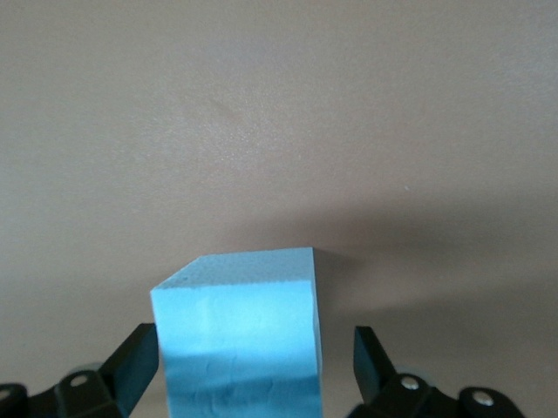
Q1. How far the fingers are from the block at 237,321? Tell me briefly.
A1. Measured from the fingertips, the block at 237,321 is 5.4 centimetres away.

